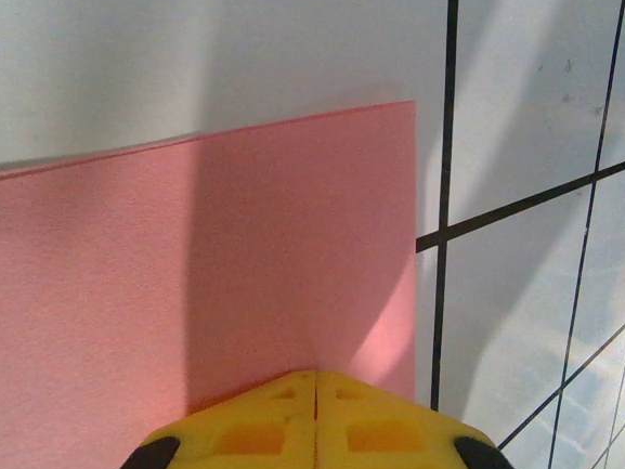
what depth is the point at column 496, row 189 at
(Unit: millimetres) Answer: 124
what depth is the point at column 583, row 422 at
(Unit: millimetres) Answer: 238
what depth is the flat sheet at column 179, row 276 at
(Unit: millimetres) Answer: 68
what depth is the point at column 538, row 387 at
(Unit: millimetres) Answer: 182
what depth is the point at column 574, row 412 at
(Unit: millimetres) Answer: 224
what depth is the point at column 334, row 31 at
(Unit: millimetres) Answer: 77
